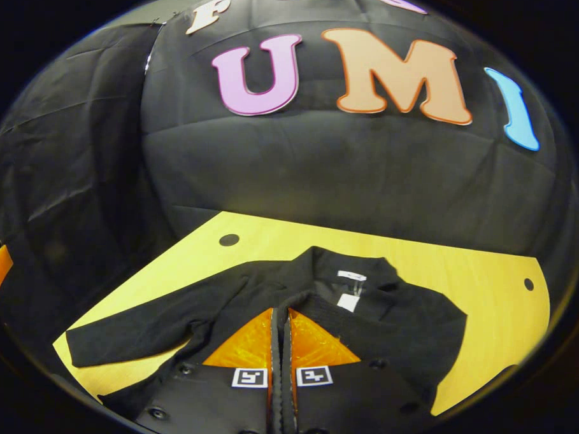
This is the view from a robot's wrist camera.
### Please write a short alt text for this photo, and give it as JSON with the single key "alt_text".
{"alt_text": "A black coat laid on a pale wooden table in front of a black cloth backdrop with colorful letters, seen past a gripper with orange fingers."}

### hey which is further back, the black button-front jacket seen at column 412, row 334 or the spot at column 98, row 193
spot at column 98, row 193

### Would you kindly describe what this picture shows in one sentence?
A wide-angle view shows a gripper with orange, marker-tagged fingers above a black coat spread on a light wooden table, with colorful letters on a black cloth behind it.

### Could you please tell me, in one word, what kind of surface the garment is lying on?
Table

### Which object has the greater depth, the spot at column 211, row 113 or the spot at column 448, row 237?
spot at column 211, row 113

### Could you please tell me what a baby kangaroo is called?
A joey

